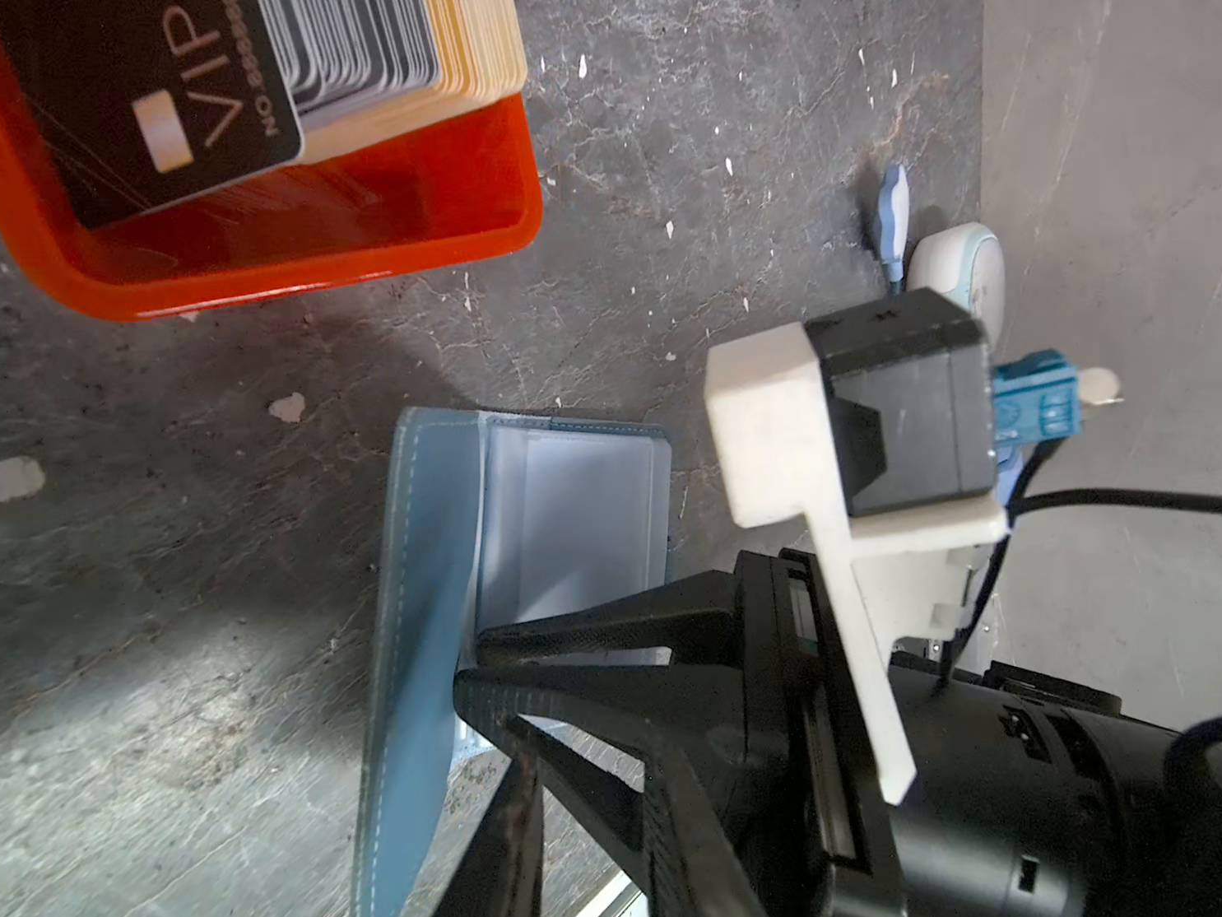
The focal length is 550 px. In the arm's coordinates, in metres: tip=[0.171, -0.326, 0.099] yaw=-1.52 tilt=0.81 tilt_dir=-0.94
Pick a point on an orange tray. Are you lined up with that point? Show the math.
Orange tray: at (431, 200)
Where the gripper would land if lowered vertically: (389, 643)
Error right in the picture: about 0.010 m
Error up in the picture: about 0.117 m
Picture right, in the arm's axes = (cos(yaw), sin(yaw)) = (cos(-1.52), sin(-1.52)) = (0.051, -0.999)
Picture up, in the arm's axes = (-sin(yaw), cos(yaw)) = (0.999, 0.051)
Move = error right * picture right + error up * picture up = 0.010 * (0.051, -0.999) + 0.117 * (0.999, 0.051) = (0.117, -0.004) m
New position = tip + move = (0.171, -0.326) + (0.117, -0.004) = (0.288, -0.330) m
Length of the move = sqrt(0.117^2 + (-0.004)^2) = 0.117 m
Lined up (within 0.02 m)? 0.117 >= 0.02, so no
